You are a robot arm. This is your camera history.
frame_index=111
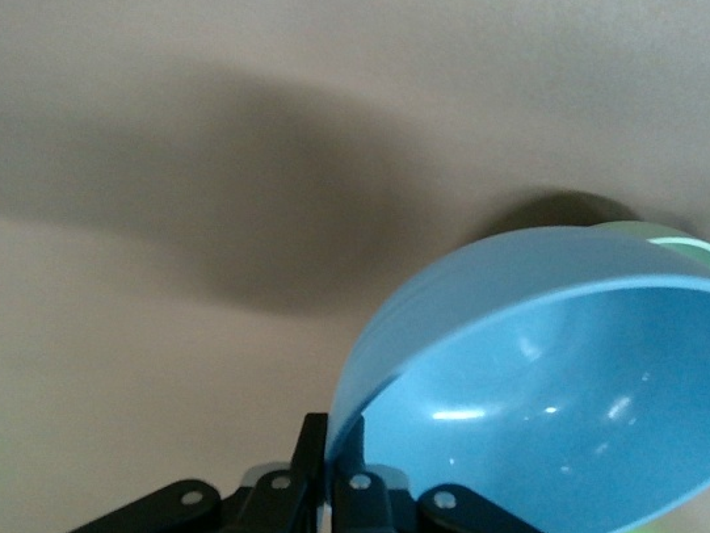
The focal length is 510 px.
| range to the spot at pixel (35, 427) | 35.3 centimetres |
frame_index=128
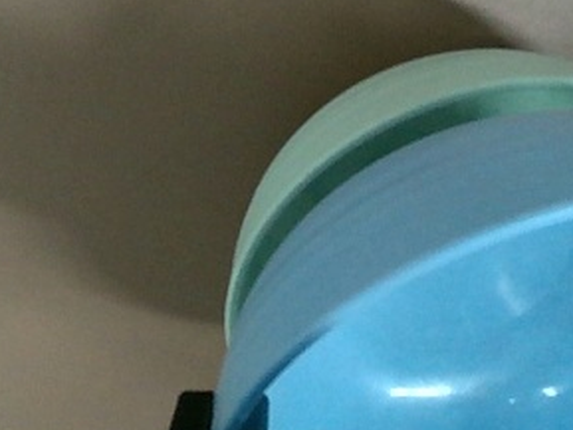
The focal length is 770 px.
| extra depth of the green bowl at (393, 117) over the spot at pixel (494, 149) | 4.0 centimetres |
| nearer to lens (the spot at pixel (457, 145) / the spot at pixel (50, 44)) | The spot at pixel (457, 145) |
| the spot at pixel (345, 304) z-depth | 10.5 centimetres |
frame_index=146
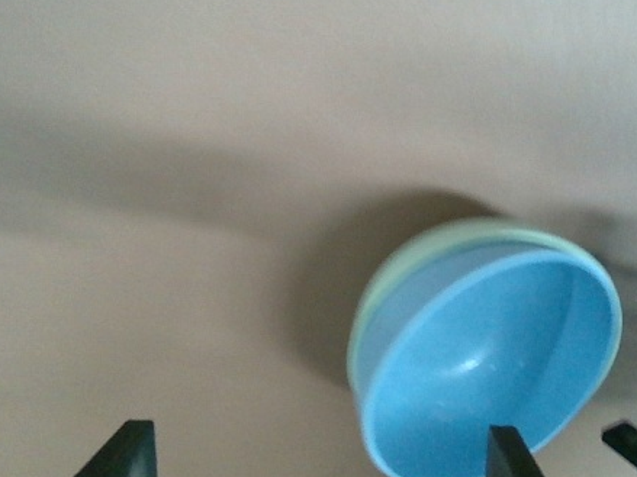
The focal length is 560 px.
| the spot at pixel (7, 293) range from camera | 30.5 centimetres |
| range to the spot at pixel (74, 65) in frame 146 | 25.4 centimetres |
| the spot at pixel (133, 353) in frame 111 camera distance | 32.4 centimetres |
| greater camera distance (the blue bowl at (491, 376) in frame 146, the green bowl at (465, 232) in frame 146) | The blue bowl |
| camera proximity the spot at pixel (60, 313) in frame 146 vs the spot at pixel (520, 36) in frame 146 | The spot at pixel (520, 36) in frame 146 |
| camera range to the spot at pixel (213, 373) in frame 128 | 28.9 centimetres |
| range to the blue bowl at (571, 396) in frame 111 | 18.3 centimetres |
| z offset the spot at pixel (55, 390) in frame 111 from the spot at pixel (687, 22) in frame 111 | 9.4 centimetres |
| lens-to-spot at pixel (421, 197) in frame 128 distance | 11.3 centimetres |
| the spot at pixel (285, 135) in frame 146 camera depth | 27.1 centimetres |
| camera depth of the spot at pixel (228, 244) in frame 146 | 29.6 centimetres |
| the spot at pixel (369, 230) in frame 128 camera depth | 11.3 centimetres |
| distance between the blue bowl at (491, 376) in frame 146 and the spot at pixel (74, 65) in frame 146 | 26.2 centimetres |
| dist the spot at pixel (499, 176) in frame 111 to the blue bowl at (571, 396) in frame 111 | 13.6 centimetres |
